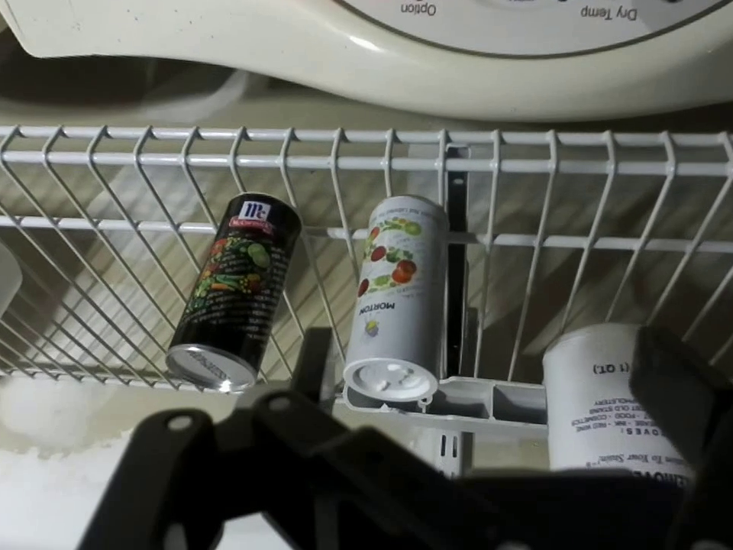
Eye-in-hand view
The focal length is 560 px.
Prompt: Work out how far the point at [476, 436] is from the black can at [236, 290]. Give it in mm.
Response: I get 325 mm.

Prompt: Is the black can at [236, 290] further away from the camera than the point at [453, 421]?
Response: No.

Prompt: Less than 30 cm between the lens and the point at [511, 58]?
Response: No.

